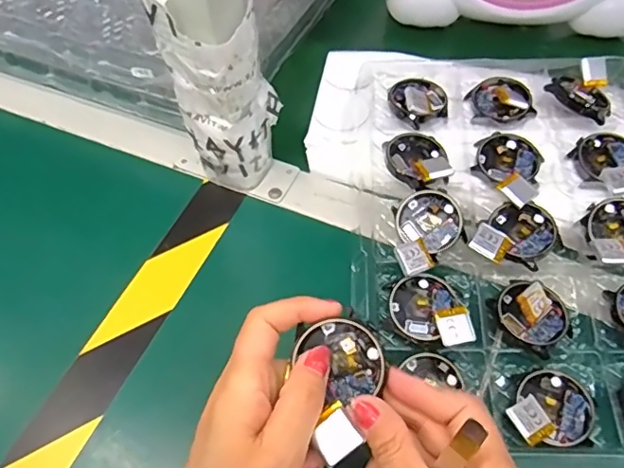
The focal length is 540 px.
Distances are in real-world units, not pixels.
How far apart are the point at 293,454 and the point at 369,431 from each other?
0.04m

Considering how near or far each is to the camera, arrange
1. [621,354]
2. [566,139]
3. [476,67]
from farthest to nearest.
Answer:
[476,67] → [566,139] → [621,354]

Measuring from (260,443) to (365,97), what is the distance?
294 millimetres

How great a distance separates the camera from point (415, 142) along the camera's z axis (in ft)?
1.32

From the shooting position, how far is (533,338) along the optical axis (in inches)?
13.03

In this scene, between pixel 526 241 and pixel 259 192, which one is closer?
pixel 526 241

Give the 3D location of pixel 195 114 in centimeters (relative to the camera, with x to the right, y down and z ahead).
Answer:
(-7.9, -8.1, 37.0)

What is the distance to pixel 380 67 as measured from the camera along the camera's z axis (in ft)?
1.46

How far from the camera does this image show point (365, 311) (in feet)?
1.16

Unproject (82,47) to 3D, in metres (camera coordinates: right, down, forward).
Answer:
(-0.182, -0.148, 0.439)

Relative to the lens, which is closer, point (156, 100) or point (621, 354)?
point (621, 354)

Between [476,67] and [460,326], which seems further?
[476,67]

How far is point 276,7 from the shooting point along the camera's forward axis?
488mm

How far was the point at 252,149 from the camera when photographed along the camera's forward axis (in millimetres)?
399

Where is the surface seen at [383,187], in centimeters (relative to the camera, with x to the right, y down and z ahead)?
(5.1, -3.4, 38.5)

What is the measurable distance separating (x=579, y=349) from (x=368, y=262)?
14.4cm

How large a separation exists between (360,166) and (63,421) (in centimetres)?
71.0

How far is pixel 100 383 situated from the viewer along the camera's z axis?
86.6 centimetres

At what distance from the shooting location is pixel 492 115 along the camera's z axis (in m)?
0.41

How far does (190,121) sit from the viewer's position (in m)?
0.38

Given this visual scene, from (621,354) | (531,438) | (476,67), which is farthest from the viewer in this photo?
(476,67)

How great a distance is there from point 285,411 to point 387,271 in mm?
151

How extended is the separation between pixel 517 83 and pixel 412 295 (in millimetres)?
203
